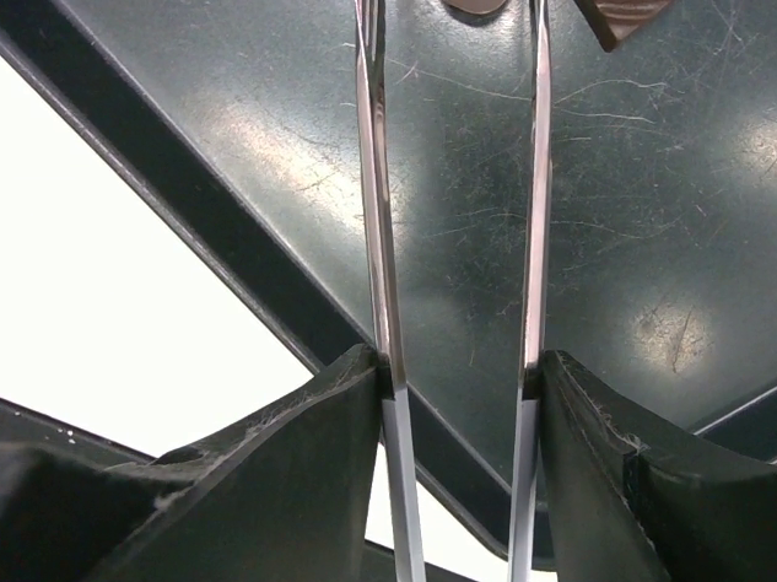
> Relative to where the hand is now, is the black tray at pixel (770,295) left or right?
Right
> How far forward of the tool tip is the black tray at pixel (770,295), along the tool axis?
About 2.1 inches
